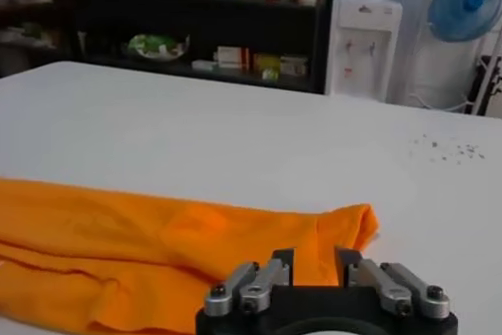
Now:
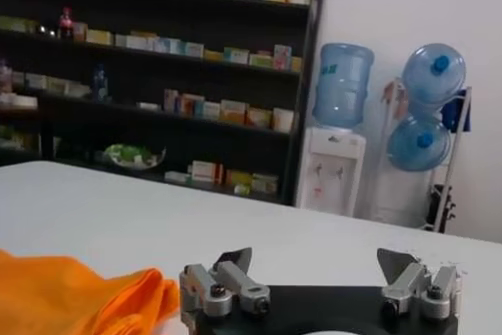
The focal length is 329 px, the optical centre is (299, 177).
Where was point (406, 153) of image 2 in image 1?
[450, 20]
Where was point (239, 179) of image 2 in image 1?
[267, 63]
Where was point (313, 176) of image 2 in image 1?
[343, 55]
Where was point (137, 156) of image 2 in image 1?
[161, 46]
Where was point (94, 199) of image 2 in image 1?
[115, 98]
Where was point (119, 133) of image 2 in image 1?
[142, 21]
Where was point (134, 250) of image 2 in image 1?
[154, 146]
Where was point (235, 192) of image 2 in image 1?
[263, 78]
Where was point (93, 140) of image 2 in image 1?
[116, 32]
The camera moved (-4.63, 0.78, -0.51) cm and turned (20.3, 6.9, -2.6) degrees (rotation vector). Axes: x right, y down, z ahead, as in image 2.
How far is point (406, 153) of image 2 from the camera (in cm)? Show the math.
In image 1: (450, 20)
Lens distortion: small
Without the rotation = (450, 20) rotated by (-20.3, -6.9, 2.6) degrees = (397, 156)
Parallax in x = 397 - 406 = -9 px, too small to triangulate
Depth by eye ≈ 155.0 cm
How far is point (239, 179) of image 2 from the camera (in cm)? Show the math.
In image 1: (267, 63)
Lens distortion: small
Without the rotation = (267, 63) rotated by (-20.3, -6.9, 2.6) degrees = (231, 181)
Parallax in x = 231 - 239 = -8 px, too small to triangulate
Depth by eye ≈ 198.0 cm
